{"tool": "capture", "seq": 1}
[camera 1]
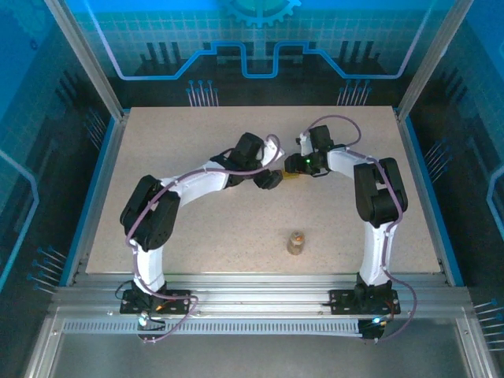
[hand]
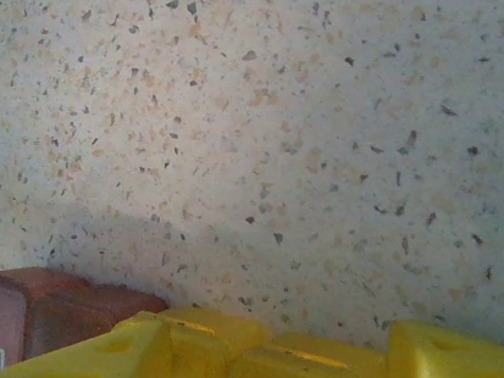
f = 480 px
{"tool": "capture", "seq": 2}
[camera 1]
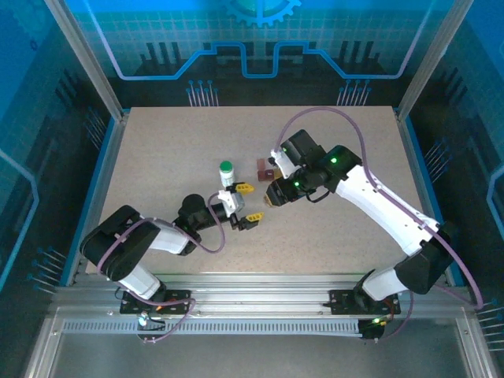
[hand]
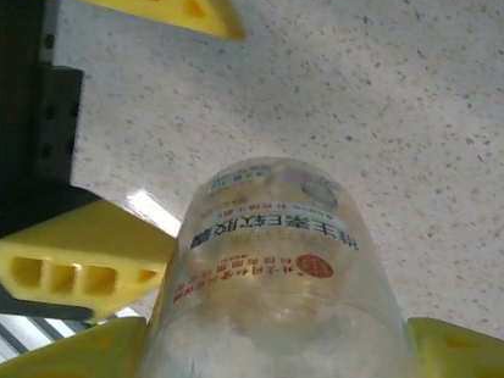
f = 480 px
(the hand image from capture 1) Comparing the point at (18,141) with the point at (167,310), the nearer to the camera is the point at (167,310).
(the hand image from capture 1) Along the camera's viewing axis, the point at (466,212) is 0.094 metres out.
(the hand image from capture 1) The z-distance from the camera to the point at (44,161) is 0.153 metres.
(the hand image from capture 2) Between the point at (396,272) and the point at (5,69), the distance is 0.236 metres.
